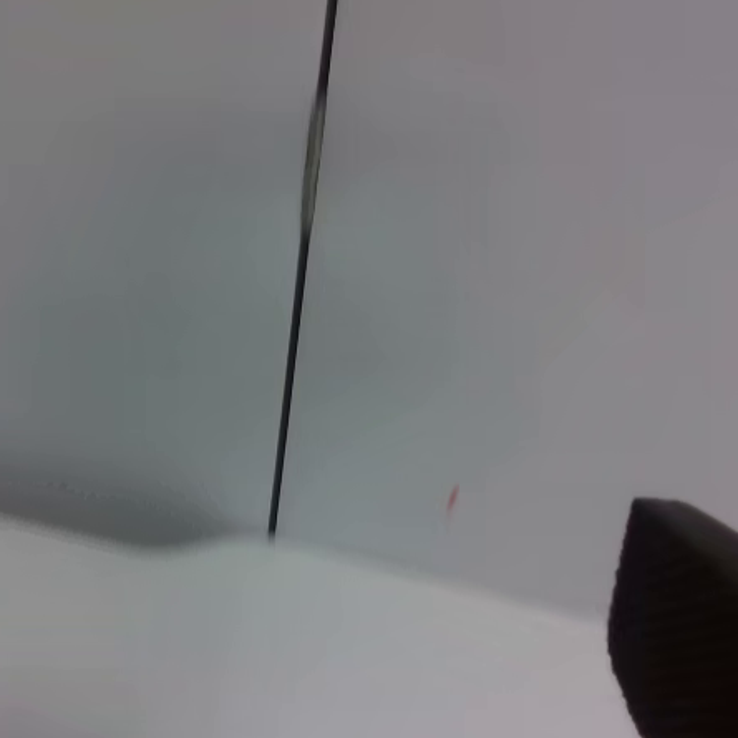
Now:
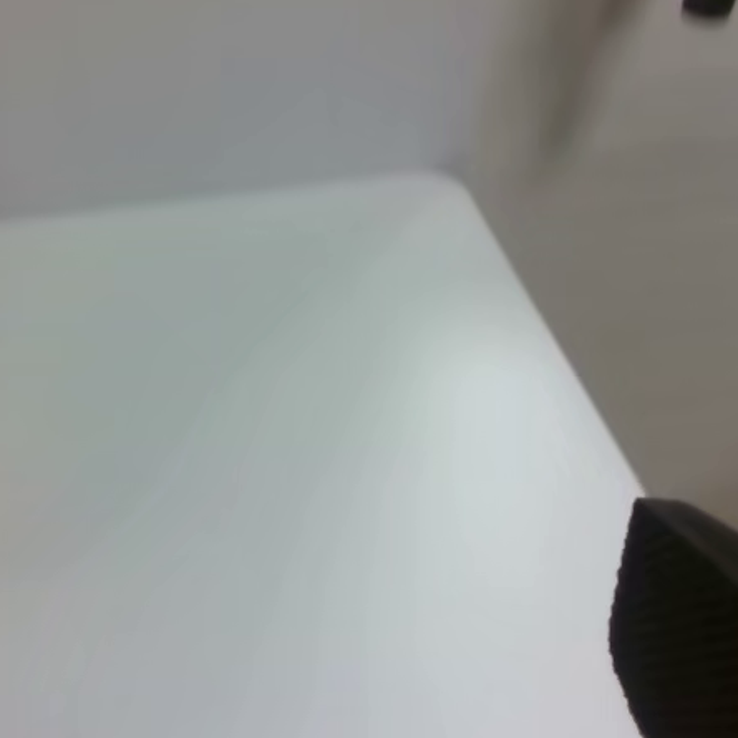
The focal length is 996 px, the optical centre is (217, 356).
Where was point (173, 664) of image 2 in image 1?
out of view
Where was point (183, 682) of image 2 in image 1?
out of view
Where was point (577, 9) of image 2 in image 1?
out of view
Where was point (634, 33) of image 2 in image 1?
out of view
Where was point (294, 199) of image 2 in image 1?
out of view
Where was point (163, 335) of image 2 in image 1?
out of view
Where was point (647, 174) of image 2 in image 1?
out of view
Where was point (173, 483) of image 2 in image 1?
out of view
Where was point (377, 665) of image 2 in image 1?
out of view
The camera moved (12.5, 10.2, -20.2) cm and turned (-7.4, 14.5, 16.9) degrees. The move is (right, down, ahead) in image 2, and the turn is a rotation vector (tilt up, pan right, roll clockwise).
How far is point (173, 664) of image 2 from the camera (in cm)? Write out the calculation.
Same point in image 1: out of view, so can't triangulate
Depth: about 41.6 cm
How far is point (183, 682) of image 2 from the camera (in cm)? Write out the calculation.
Same point in image 1: out of view, so can't triangulate
Depth: about 41.0 cm
